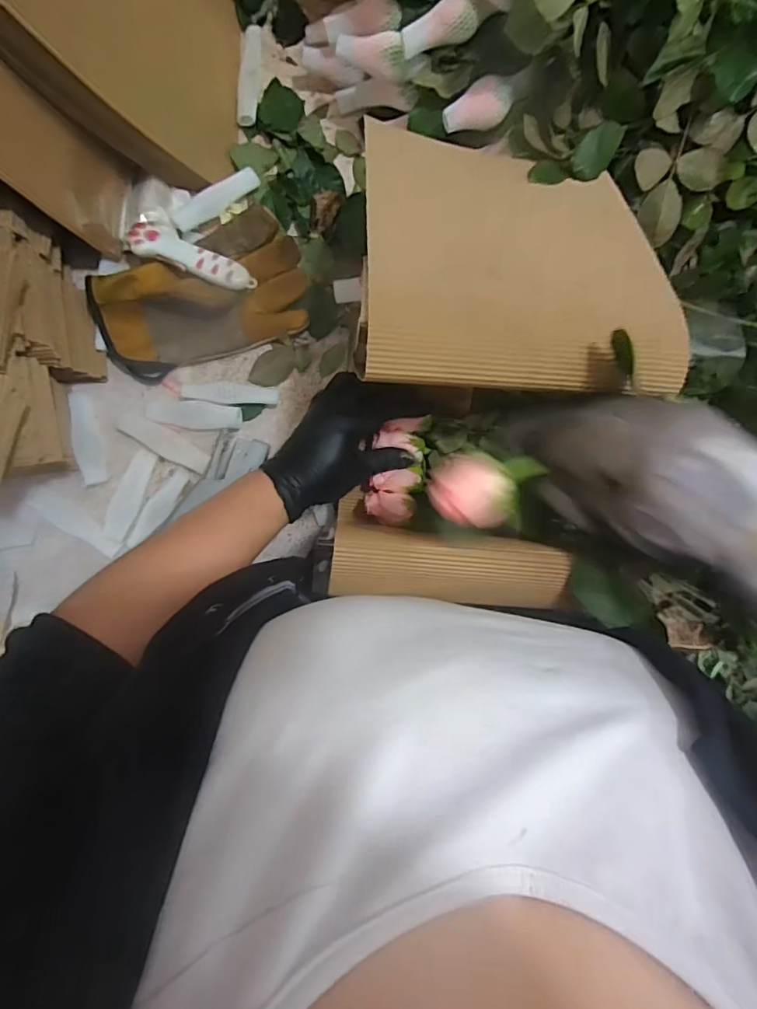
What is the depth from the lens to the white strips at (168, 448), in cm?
48.0
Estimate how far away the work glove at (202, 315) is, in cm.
46.9
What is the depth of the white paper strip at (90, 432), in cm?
47.8
